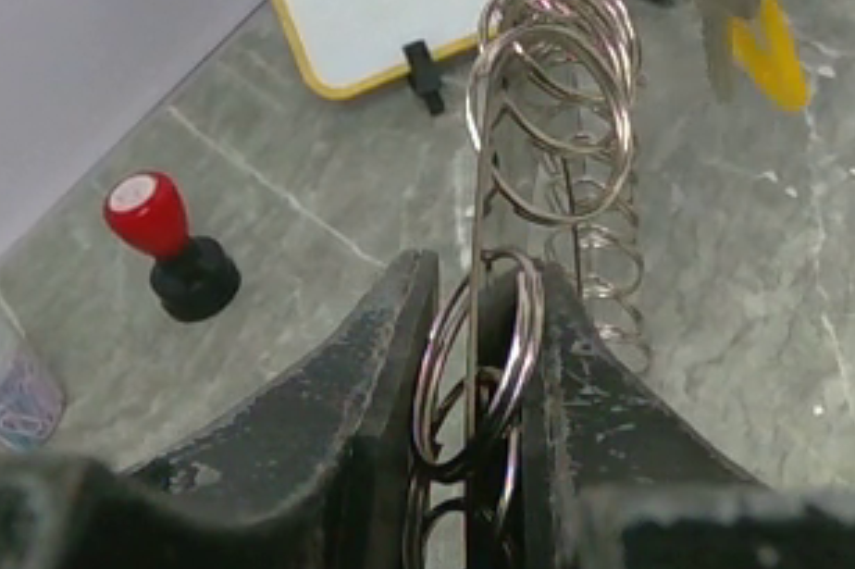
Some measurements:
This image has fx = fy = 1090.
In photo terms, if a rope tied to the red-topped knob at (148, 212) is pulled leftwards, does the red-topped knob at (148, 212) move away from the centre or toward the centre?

Away from the centre

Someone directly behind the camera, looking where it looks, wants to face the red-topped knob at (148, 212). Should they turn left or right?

Left

